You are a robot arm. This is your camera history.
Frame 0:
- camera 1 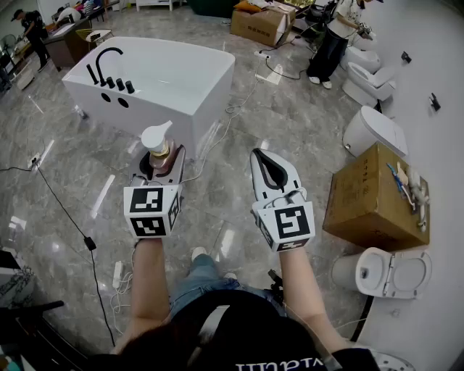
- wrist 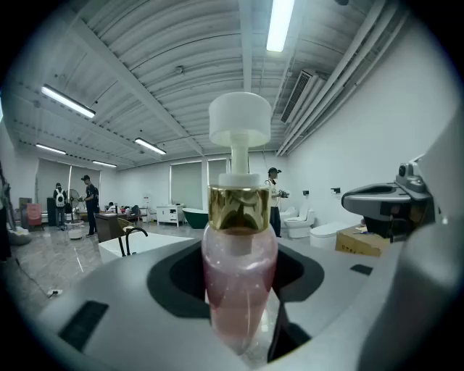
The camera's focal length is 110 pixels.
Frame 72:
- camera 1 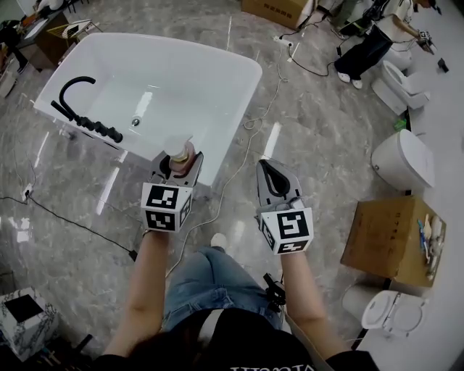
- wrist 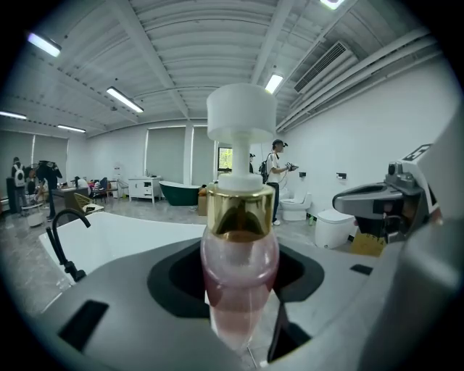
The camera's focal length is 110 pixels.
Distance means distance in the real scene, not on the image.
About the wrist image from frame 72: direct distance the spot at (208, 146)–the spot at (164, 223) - 3.12 m
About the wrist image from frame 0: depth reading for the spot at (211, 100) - 1.76 m
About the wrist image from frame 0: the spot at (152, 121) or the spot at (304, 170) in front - the spot at (152, 121)
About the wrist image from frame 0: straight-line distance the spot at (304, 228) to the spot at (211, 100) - 3.36 m
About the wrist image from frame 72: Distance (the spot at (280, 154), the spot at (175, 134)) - 3.62 m
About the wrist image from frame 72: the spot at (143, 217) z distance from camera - 1.94 m
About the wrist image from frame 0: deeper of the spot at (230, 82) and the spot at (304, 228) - the spot at (304, 228)
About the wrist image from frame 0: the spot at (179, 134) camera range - 2.46 m
